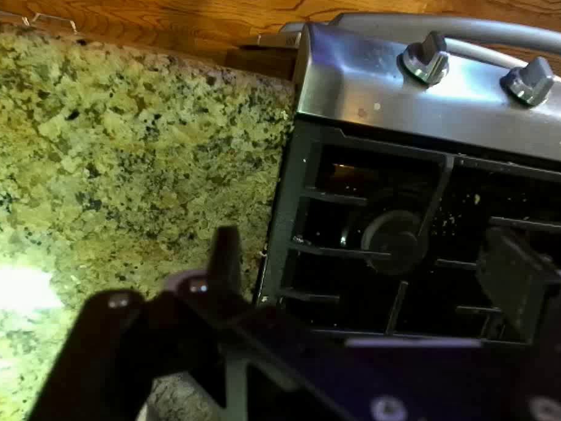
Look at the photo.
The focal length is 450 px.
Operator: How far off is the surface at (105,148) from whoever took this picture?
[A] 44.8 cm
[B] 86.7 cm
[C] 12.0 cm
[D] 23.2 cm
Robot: A
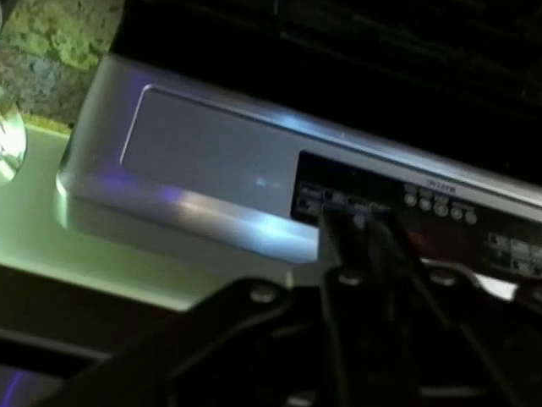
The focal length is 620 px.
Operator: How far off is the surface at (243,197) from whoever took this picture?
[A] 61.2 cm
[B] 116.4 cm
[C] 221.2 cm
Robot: A
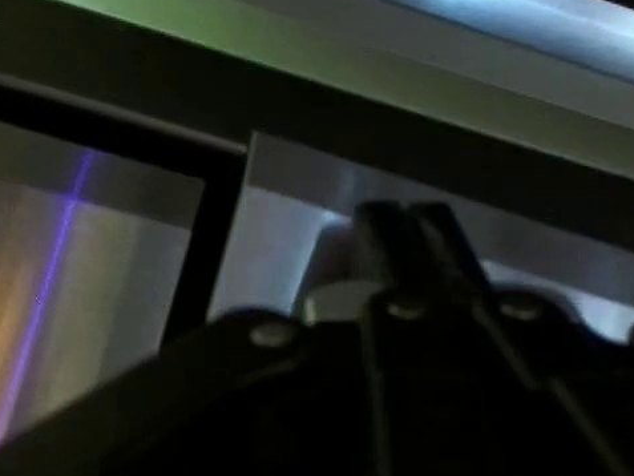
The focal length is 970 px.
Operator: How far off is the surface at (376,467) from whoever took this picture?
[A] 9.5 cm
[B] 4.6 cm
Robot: A
